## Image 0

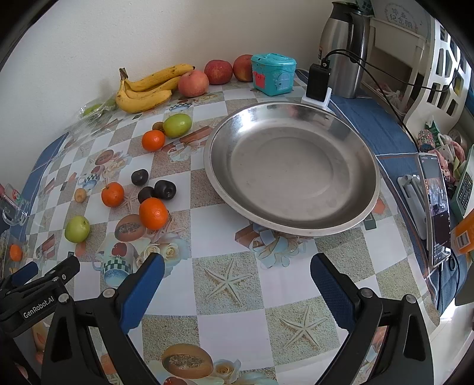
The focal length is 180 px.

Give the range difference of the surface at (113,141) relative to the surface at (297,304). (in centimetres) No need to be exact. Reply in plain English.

The surface at (113,141) is 16 cm farther back.

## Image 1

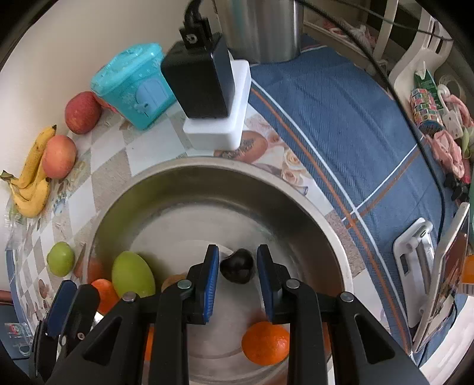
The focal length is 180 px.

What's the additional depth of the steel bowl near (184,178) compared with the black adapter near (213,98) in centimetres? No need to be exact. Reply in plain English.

2 cm, approximately.

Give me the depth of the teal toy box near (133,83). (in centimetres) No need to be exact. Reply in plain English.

The teal toy box near (133,83) sits about 13 cm away.

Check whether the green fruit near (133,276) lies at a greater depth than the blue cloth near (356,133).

no

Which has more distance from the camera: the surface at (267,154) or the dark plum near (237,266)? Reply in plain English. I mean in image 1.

the surface at (267,154)

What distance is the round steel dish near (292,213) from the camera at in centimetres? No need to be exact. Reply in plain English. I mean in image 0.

I'd say 20 cm.

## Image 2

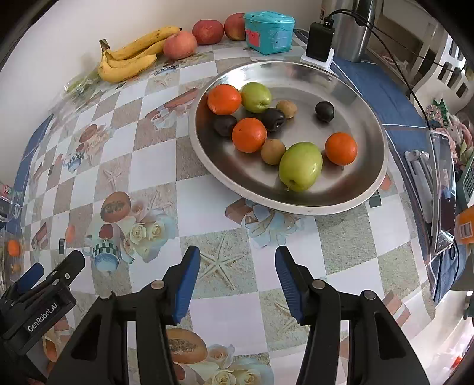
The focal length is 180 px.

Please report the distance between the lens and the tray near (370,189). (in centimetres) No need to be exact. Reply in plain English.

13 cm or so.

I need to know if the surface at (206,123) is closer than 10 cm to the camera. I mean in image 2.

no

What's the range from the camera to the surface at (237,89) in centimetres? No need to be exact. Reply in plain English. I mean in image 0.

It's roughly 37 cm from the lens.

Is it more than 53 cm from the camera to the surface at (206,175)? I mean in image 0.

no

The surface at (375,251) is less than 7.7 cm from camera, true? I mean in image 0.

no

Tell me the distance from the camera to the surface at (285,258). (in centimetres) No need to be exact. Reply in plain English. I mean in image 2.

9 cm.

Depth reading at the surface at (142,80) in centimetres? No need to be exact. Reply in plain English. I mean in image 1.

Approximately 13 cm.

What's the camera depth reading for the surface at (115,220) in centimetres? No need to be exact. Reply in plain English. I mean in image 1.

14 cm.

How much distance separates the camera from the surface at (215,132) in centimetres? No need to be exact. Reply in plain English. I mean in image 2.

It's about 20 cm away.

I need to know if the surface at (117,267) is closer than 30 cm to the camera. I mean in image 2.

yes

